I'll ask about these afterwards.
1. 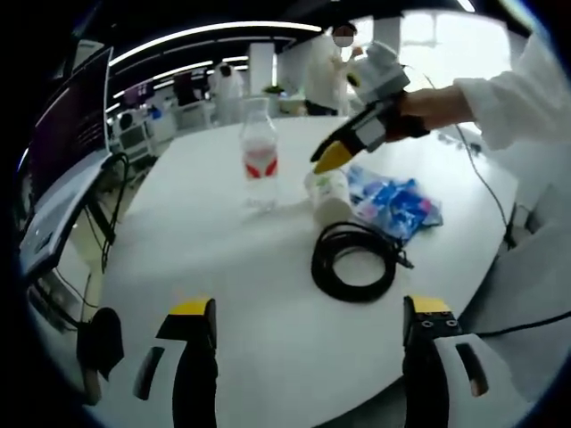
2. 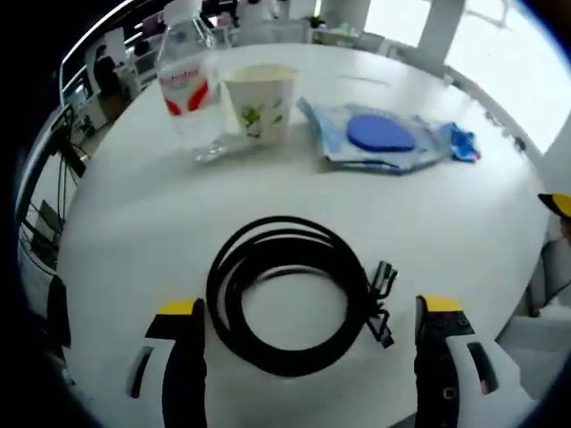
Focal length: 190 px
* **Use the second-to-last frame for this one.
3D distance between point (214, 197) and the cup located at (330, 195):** 22.8 cm.
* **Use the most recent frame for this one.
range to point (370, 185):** 18.1 cm.
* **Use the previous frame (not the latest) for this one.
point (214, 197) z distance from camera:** 33.9 cm.
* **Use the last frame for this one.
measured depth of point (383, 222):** 16.1 cm.
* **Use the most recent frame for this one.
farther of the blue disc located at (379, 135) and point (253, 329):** The blue disc located at (379, 135).
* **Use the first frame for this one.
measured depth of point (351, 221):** 29.6 cm.
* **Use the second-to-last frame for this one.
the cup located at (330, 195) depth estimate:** 24.9 cm.
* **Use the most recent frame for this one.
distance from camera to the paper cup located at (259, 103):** 14.2 cm.
